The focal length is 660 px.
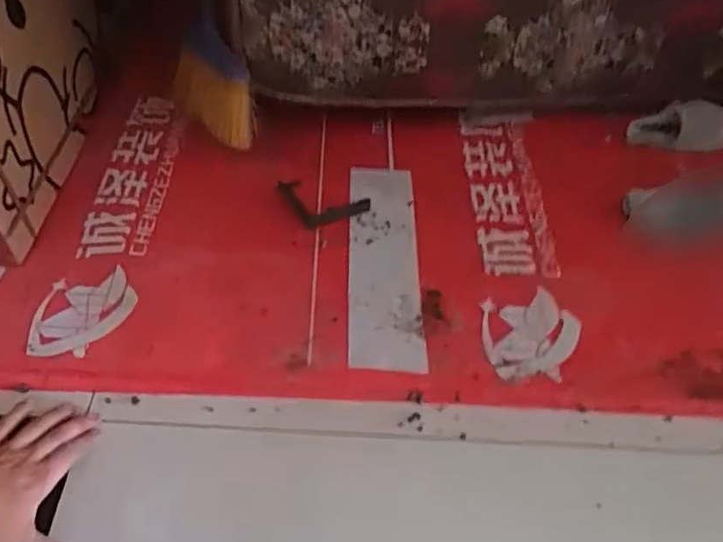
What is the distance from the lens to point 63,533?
550mm

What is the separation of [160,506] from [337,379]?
0.207m

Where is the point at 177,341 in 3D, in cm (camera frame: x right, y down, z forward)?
(-20.1, 7.8, 70.0)

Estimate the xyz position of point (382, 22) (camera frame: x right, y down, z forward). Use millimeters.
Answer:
(25, -312, 835)

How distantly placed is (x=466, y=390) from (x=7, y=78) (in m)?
0.604

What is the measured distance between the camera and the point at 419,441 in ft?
2.100

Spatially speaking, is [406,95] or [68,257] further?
[406,95]

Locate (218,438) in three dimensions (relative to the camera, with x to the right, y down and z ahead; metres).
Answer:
(-0.141, 0.165, 0.630)

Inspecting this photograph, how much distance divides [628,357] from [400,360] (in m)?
0.235

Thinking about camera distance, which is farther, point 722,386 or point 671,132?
point 671,132

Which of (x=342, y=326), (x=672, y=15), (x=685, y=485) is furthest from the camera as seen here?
(x=672, y=15)

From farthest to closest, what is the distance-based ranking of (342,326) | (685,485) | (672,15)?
(672,15) → (342,326) → (685,485)

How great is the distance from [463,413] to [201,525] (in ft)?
0.890

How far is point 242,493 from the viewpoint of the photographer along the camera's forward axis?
1.963ft

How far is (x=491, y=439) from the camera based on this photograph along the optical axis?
641 millimetres

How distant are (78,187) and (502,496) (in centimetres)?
64.1

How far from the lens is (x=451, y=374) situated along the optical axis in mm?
676

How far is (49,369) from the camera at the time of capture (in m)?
0.659

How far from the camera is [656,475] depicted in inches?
24.57

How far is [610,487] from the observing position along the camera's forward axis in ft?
2.018

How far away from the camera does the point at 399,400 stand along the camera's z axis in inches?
25.86

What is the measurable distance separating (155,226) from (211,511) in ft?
1.214

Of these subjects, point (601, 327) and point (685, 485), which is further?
point (601, 327)
